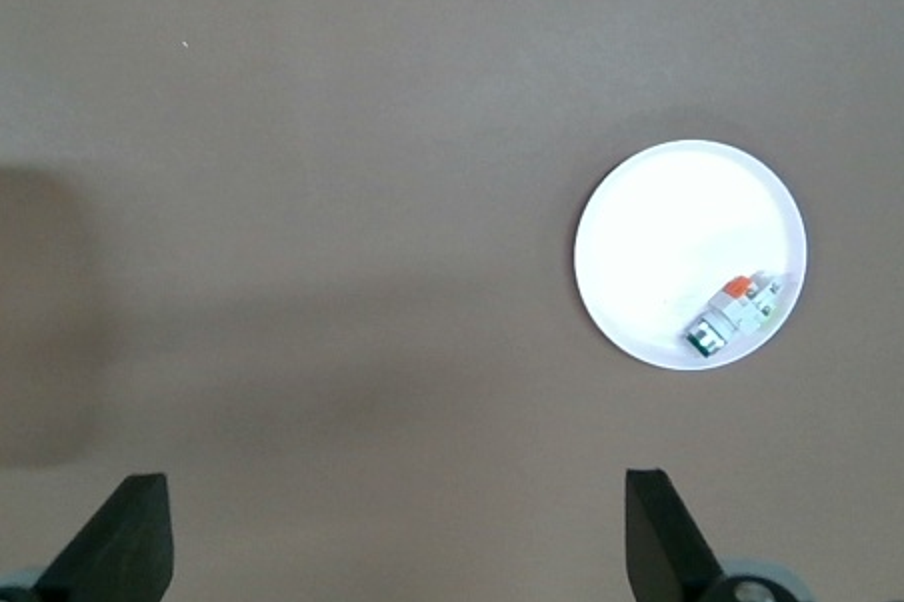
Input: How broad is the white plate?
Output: 7.3 in
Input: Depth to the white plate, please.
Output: 24.7 in
